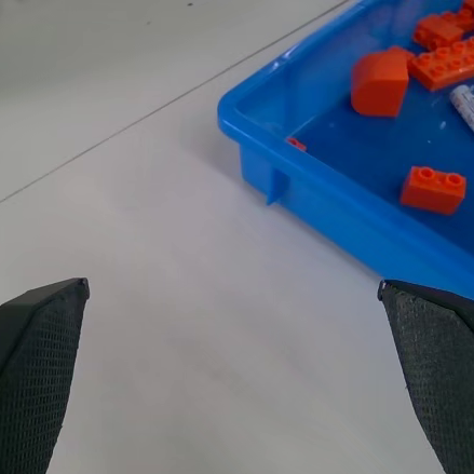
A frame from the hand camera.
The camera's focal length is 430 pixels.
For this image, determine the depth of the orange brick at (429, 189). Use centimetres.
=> I'd say 23.8 cm.
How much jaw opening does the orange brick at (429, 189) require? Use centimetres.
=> About 2.2 cm.
